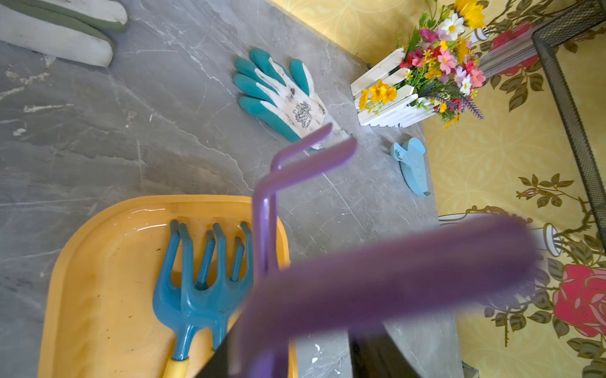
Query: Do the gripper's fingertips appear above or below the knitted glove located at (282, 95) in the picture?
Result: below
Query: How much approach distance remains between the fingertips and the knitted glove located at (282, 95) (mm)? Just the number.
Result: 280
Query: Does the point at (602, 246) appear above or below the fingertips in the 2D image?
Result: above
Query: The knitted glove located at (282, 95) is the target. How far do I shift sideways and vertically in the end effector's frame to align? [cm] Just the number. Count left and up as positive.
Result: 3.4, 5.4
